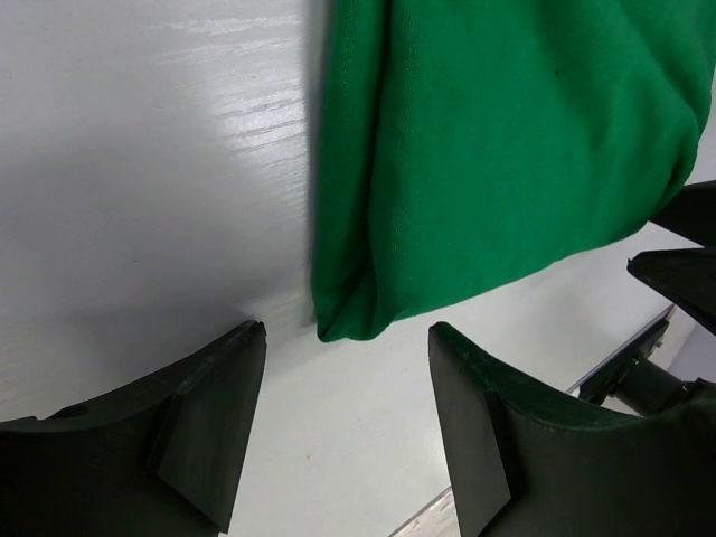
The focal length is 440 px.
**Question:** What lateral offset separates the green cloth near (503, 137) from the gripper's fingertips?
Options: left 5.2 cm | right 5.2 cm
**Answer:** right 5.2 cm

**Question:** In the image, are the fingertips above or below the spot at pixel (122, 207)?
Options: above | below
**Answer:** below

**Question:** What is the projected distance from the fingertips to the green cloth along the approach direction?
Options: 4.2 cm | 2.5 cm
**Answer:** 4.2 cm

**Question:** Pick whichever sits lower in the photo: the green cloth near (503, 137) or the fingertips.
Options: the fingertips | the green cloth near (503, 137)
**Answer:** the fingertips

